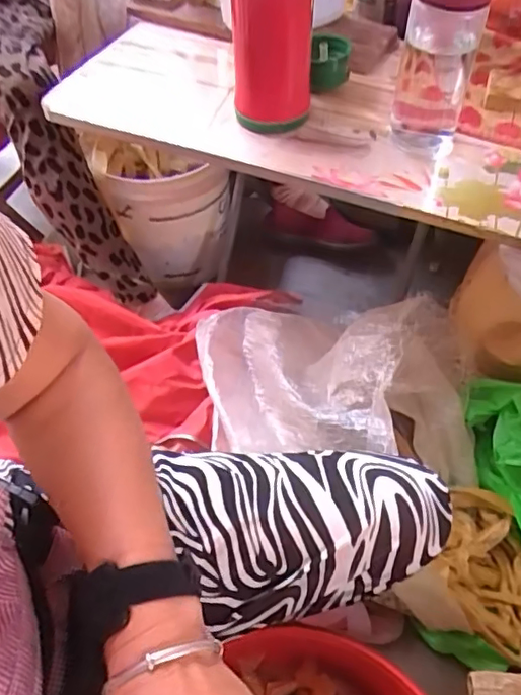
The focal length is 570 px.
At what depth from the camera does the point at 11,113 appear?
33.26 inches

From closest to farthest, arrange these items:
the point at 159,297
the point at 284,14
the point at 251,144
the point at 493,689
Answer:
1. the point at 493,689
2. the point at 284,14
3. the point at 251,144
4. the point at 159,297

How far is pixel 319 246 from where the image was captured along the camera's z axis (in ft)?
4.181

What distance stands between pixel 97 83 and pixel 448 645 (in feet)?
2.816

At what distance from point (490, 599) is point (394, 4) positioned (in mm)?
822

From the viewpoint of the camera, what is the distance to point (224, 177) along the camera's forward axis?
107.7cm

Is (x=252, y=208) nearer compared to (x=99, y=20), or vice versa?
(x=99, y=20)

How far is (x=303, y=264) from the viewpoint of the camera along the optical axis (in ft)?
4.214

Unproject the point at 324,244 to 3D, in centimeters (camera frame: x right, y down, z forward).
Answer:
(14.5, -22.7, 126.7)

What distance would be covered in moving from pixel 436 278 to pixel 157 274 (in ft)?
1.945

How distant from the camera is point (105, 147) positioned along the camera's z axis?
1094mm

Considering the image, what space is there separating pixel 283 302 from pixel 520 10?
556 millimetres

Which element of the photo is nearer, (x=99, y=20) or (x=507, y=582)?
(x=507, y=582)

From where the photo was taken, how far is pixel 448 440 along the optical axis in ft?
2.588

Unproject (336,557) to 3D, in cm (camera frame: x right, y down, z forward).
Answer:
(5.7, 15.7, 41.4)

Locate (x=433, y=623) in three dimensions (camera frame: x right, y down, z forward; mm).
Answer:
(228, 365, 723)

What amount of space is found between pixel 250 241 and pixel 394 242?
1.079ft

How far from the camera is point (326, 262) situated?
127.4 centimetres

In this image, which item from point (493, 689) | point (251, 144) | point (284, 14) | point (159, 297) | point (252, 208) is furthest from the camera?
point (252, 208)

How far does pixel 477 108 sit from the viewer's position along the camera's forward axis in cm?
66.0

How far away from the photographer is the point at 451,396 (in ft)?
2.520

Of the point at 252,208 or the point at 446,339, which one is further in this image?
the point at 252,208

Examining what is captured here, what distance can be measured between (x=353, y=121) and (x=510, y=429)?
43.9 centimetres
